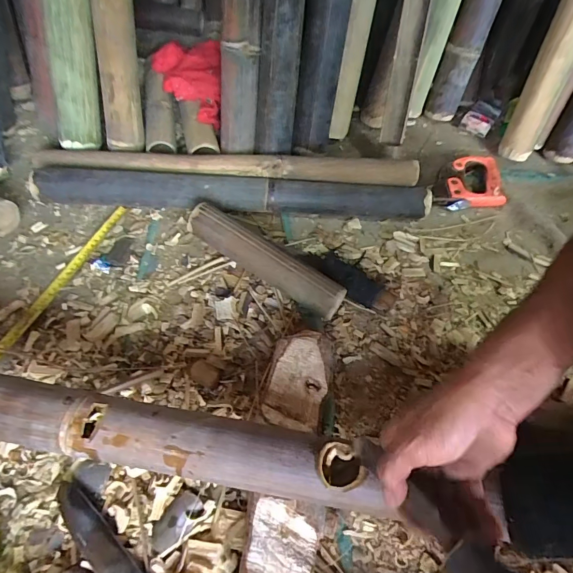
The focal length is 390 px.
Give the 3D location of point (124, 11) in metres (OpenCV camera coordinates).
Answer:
(-0.251, -0.425, 0.597)

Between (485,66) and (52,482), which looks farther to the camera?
(485,66)

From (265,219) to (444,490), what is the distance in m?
0.480

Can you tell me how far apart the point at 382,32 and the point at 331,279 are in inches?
20.24

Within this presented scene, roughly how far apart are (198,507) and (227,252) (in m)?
0.338

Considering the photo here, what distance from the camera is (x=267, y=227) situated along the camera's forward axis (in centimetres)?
66.3

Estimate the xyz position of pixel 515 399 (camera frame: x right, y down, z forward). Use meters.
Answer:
(0.175, 0.086, 0.295)

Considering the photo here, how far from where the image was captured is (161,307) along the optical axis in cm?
56.6

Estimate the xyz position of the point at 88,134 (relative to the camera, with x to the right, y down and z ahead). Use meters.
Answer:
(-0.346, -0.266, 0.674)

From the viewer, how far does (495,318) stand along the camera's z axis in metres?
0.591

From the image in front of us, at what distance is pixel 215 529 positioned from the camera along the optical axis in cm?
41.9

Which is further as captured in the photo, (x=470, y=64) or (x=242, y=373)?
(x=470, y=64)

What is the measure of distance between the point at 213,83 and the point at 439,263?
52.8cm

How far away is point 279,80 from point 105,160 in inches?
12.58

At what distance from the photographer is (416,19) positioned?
0.635 metres

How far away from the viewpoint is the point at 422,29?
0.659 meters

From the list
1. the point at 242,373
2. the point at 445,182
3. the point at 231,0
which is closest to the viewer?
the point at 242,373

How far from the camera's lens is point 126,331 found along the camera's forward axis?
0.541 metres

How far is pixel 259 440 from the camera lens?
0.383 m

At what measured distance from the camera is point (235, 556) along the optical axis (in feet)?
1.333

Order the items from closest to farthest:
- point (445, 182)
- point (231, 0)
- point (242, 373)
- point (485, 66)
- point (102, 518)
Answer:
point (102, 518) < point (242, 373) < point (231, 0) < point (445, 182) < point (485, 66)

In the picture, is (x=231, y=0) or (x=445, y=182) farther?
(x=445, y=182)

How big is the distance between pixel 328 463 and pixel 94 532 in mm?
255
